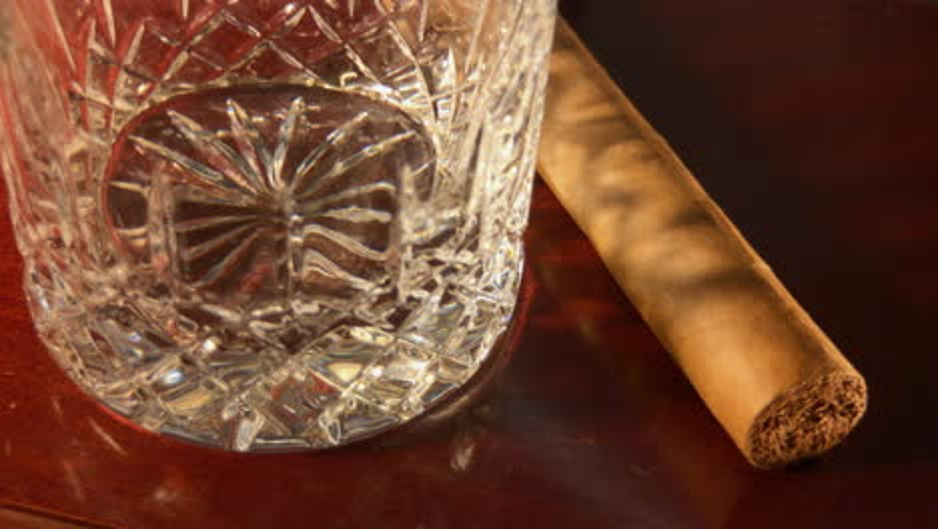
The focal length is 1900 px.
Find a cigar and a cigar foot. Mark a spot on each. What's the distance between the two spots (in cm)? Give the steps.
Cigar: at (692, 273), depth ≈ 28.5 cm
Cigar foot: at (806, 419), depth ≈ 26.7 cm
Offset across the image ≈ 2.5 cm
Depth offset = 28.5 − 26.7 = 1.8 cm
Distance = √(offset across the image² + depth offset²) = √(2.5² + 1.8²) = 3.1 cm
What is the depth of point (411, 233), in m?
0.26
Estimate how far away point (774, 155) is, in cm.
32.9
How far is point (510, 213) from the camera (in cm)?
28.1
